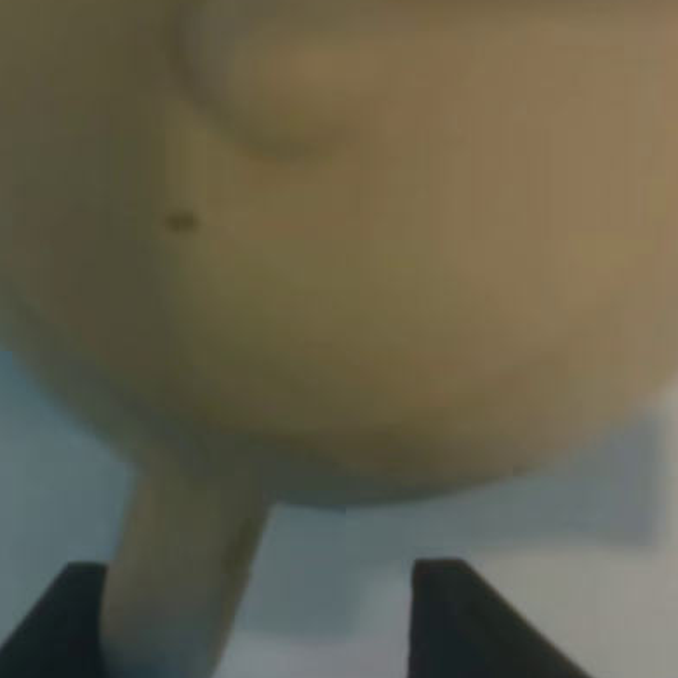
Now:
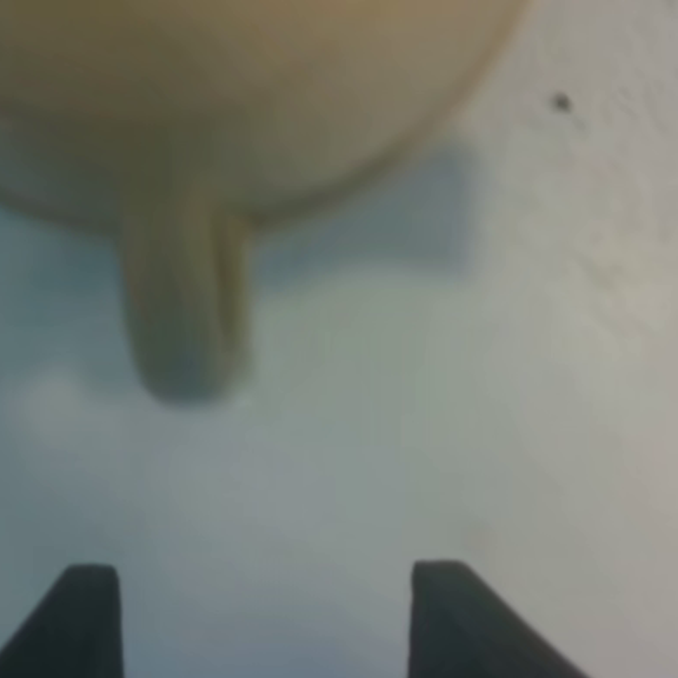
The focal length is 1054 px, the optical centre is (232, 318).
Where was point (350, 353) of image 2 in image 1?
[651, 659]
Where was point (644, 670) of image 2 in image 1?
out of view
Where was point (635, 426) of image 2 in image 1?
out of view
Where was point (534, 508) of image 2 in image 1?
out of view
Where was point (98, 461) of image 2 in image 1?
out of view
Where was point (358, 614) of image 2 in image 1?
out of view
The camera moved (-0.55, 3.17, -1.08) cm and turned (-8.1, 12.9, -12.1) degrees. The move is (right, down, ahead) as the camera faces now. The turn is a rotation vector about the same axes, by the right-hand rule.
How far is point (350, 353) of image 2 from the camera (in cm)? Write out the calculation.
Match in image 1: (651, 659)
Lens distortion: small
Corrected for the turn = (651, 659) rotated by (8.1, -12.9, 12.1) degrees = (329, 536)
Shift in y = 536 - 353 = 183 px
Pixels from centre = 536 - 318 = 218 px
Depth = (focal length * move down - pixels from centre * move ahead) / shift = (1054 * 3.17 - 218 * (-1.08)) / 183 = (3341.18 - (-235.44)) / 183 = 3576.62 / 183 = 19.5 cm
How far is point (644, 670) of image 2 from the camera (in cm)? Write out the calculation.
Match in image 1: out of view, so can't triangulate
Estimated depth ≈ 21.9 cm
